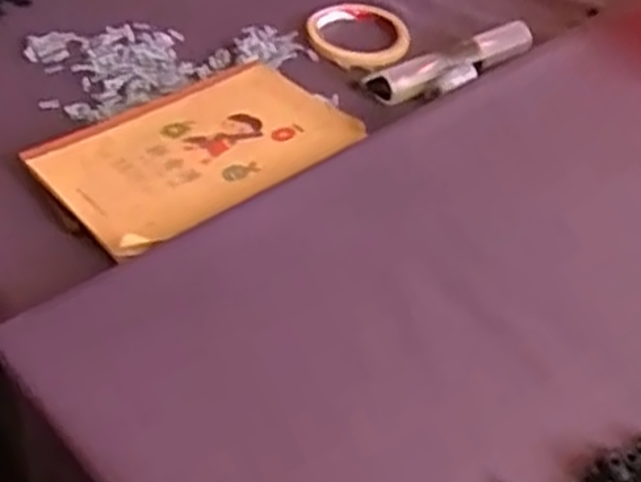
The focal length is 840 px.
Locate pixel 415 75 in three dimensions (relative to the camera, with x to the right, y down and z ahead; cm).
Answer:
(8.1, -13.9, 70.7)

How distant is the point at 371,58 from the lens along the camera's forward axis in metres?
0.76

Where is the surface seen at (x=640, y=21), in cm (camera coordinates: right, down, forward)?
(30.9, -21.2, 79.1)

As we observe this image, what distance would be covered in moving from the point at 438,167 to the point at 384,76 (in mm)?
154

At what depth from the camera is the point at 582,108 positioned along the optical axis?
65.0cm

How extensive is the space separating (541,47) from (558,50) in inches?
0.89

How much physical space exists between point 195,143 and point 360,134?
4.90 inches

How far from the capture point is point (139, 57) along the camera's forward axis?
75.8 cm

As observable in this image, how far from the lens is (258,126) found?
2.159 ft

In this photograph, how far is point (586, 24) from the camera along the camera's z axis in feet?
2.53

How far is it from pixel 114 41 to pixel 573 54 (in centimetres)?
40.4

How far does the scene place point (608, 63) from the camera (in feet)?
2.34

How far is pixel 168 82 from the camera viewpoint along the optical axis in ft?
2.38

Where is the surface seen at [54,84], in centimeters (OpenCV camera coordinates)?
(-21.9, -13.0, 72.7)

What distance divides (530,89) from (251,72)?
23.3 cm

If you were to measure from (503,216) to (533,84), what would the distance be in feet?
0.60

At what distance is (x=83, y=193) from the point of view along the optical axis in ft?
1.94

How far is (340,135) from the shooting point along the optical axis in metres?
0.64
